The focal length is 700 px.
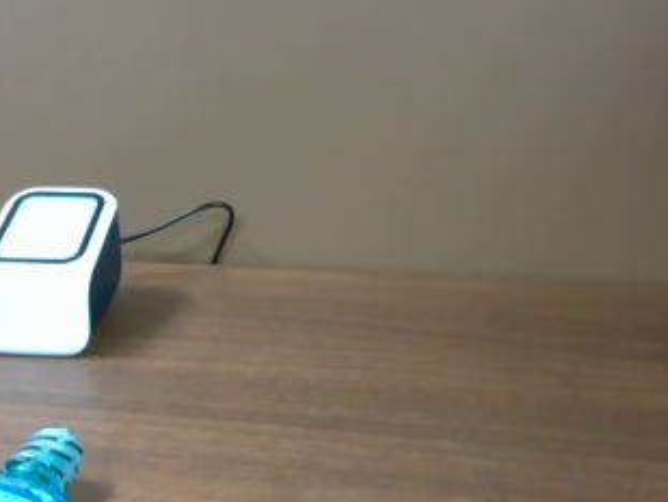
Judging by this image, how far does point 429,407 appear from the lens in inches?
17.31

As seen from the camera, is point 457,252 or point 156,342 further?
point 457,252

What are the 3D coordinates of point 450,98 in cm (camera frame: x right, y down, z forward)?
(9.3, -12.2, 57.3)

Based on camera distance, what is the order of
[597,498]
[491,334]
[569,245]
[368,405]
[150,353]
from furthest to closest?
[569,245] > [491,334] > [150,353] > [368,405] > [597,498]

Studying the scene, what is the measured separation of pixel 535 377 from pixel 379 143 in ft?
0.76

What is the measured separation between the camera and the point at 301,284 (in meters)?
0.60

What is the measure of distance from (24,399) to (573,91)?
462 mm

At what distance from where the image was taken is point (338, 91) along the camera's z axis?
576 millimetres

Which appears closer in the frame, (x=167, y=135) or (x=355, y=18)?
(x=355, y=18)

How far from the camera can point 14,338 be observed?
47.4cm

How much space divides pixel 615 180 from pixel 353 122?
0.725 feet

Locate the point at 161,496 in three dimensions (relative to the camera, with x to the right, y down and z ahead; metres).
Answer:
(-0.090, 0.128, 0.357)

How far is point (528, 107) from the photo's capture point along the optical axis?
0.57m

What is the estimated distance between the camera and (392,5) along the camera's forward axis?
0.55 metres

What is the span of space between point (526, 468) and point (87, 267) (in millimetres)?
310

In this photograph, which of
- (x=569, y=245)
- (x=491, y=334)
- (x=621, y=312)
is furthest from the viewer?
(x=569, y=245)

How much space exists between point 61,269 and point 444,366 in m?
0.27

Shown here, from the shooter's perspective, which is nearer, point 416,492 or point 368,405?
point 416,492

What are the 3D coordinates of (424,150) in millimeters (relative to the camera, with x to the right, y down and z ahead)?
(75, -83, 591)

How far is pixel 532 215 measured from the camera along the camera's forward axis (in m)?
0.61

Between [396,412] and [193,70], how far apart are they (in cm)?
32.5

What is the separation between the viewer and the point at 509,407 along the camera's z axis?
0.44 m

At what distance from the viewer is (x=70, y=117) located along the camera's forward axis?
59.9 centimetres
